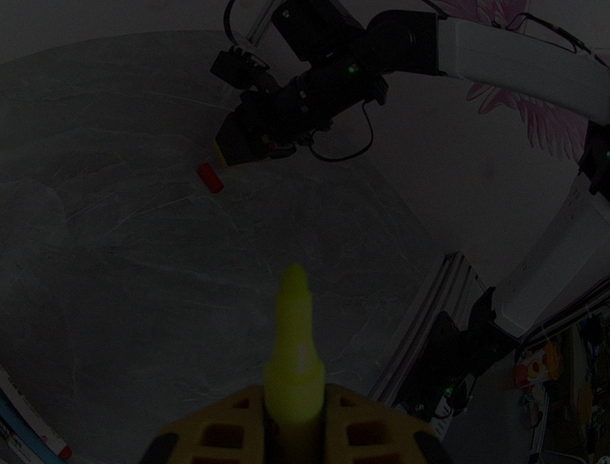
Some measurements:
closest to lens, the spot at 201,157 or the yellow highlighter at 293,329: yellow highlighter at 293,329
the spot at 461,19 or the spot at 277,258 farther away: spot at 277,258
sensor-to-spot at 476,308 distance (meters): 0.36
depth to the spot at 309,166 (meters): 0.50
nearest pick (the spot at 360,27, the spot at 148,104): spot at 360,27
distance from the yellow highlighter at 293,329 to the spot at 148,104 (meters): 0.44
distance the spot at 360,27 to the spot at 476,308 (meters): 0.36
